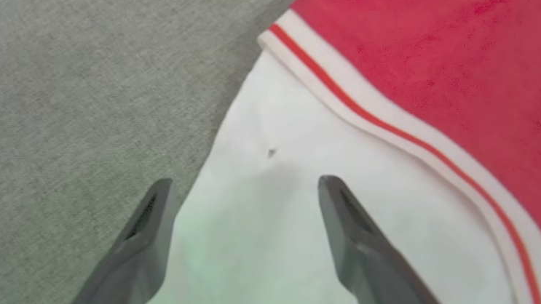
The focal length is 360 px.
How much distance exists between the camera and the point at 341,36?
183 millimetres

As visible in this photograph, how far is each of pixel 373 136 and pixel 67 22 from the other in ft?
0.568

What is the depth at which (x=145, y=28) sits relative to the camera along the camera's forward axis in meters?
0.187

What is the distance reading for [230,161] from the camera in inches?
6.67

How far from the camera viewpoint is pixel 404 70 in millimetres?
182

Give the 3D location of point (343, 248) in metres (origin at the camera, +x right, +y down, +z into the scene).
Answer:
(0.016, 0.022, 0.084)

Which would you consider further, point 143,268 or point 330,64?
point 330,64

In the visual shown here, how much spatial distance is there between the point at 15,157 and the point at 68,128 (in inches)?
1.14

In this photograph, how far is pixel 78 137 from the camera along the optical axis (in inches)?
6.74

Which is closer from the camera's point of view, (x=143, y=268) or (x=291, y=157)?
(x=143, y=268)

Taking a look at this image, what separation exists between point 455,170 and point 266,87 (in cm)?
9.5

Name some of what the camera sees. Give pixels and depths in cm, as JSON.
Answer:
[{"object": "flat sleeve", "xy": [280, 260], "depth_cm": 15.8}]

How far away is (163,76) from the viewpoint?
0.591ft

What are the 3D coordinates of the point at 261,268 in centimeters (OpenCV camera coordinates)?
(-0.4, 5.0, 15.7)

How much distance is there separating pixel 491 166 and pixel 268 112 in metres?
0.105

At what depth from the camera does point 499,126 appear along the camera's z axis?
0.574 feet

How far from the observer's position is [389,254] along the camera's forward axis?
0.076 m
